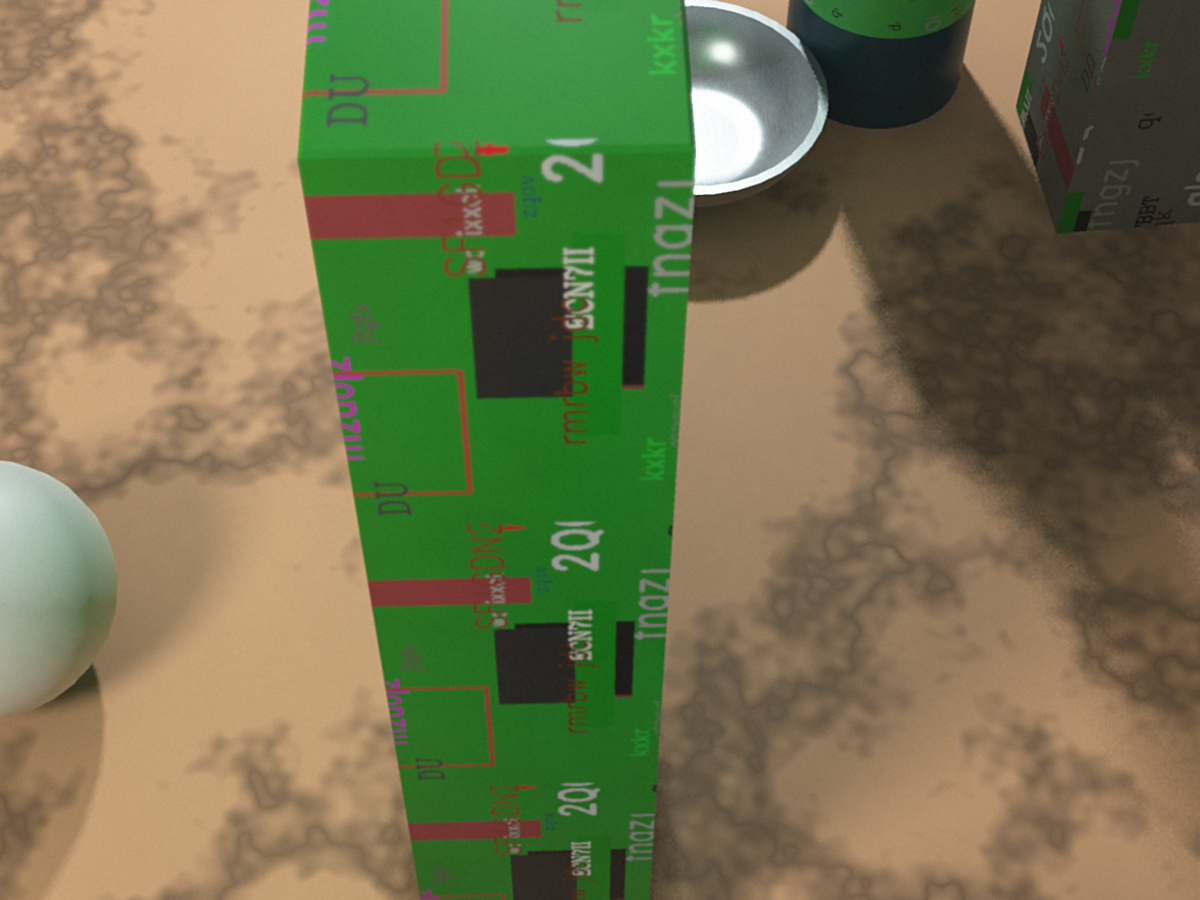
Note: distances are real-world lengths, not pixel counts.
Operator: Tell me the distance between point (122, 528) and point (52, 522).
Robot: roughly 2.7 inches
Operator: How far from point (604, 871) is point (534, 174)?
Robot: roughly 8.9 inches
Operator: In three-dimensional space, how far apart are point (664, 809) and point (739, 169)?
Robot: roughly 8.8 inches
Operator: What depth would a depth sensor at the camera report for point (52, 522)?
Robot: roughly 19.9 inches
